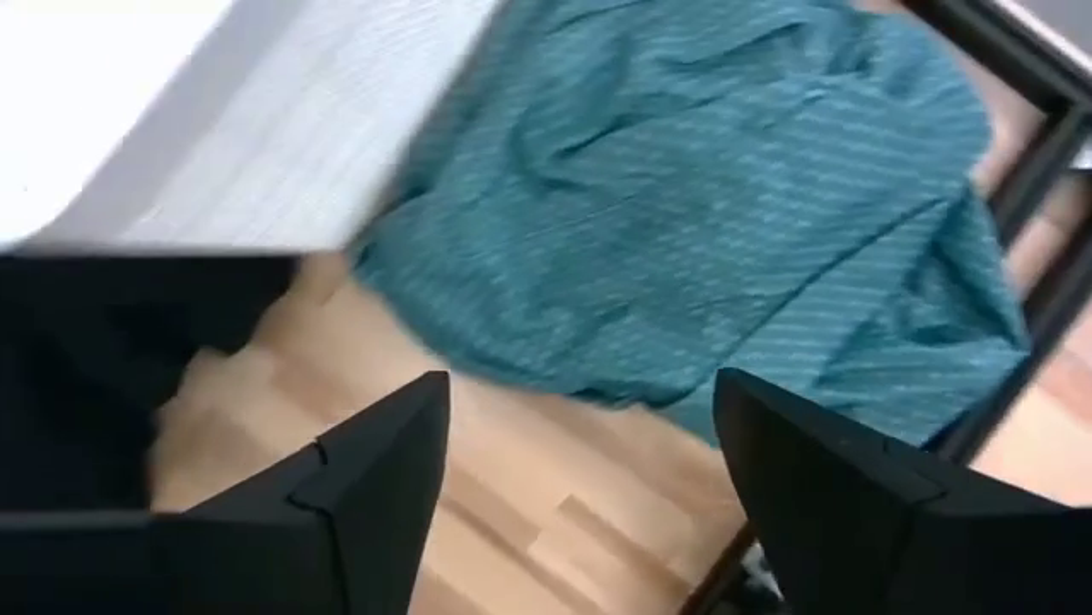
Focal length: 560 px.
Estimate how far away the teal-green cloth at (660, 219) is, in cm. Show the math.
Actual span ≈ 33.4 cm
Endpoints: (383, 217), (990, 223)
Span in the image = √((990 − 383)² + (223 − 217)²) = 607 px
Distance = focal length × actual span / span in the image = 560 × 33.4 / 607 = 30.8 cm
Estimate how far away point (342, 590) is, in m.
0.06
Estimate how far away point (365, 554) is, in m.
0.07
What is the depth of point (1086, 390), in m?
0.31
